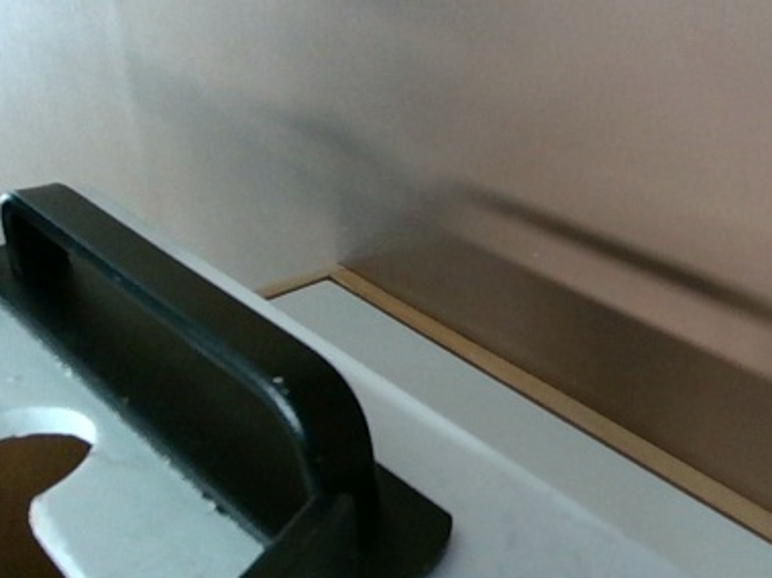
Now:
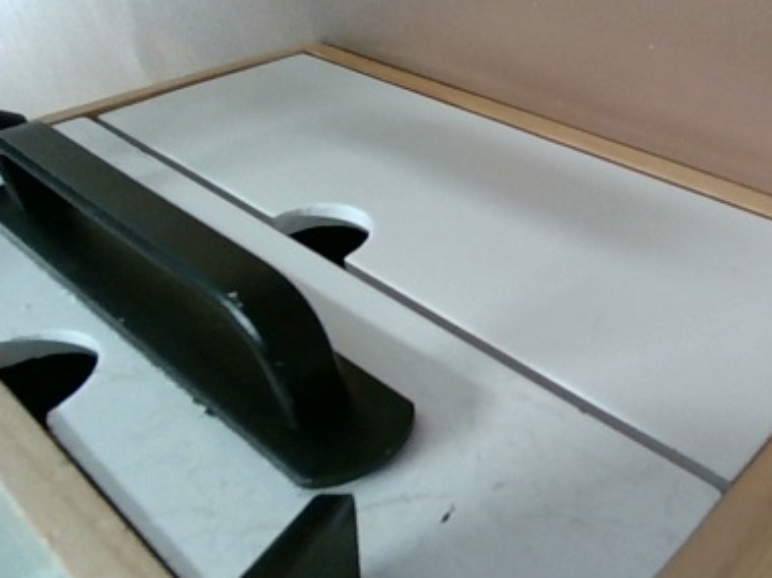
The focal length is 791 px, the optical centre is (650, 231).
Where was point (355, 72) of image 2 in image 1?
[379, 315]
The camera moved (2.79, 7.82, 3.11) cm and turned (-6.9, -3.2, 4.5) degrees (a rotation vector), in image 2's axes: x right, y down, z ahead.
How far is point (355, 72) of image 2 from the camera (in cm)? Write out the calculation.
Same point in image 1: (379, 315)
Lens distortion: small
Without the rotation = (379, 315) rotated by (6.9, 3.2, -4.5) degrees = (433, 238)
Disparity in y = 238 − 72 = 166 px
Pixels from centre = 238 − 231 = 7 px
Depth = (focal length × move down − pixels from centre × move ahead) / disparity = (791 × 7.82 − 7 × 3.11) / 166 = (6185.62 − 21.77) / 166 = 6163.85 / 166 = 37.1 cm
